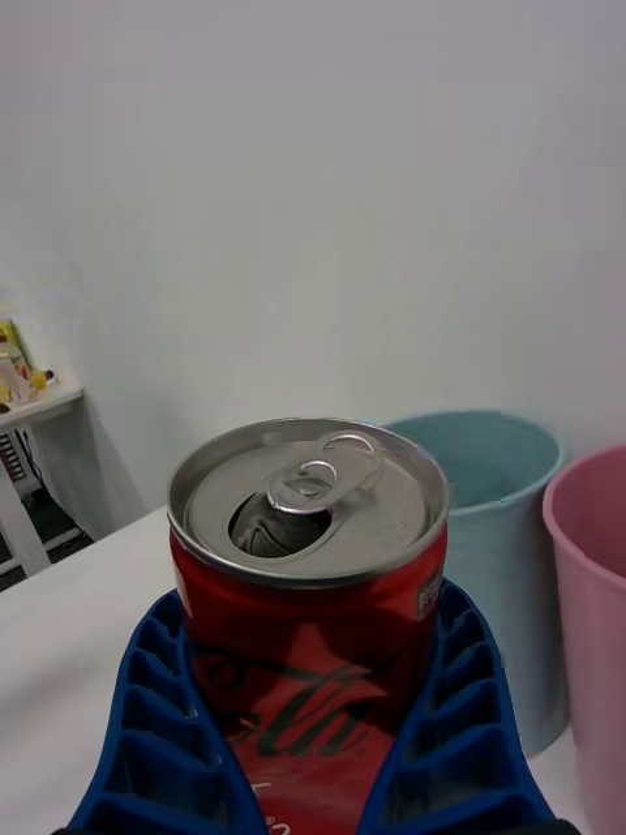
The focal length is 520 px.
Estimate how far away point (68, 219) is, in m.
1.051
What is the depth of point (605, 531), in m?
0.322
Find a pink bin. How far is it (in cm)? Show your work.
Pixel: (586, 514)
Edge pixels: (584, 459), (584, 803)
Apparent size = 803 − 459 = 344 px
True size ≈ 21.6 cm
Distance = focal length × true size ÷ apparent size = 520 × 21.6 ÷ 344 = 32.7 cm
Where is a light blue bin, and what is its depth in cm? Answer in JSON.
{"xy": [498, 540], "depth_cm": 29.9}
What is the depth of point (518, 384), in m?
0.420
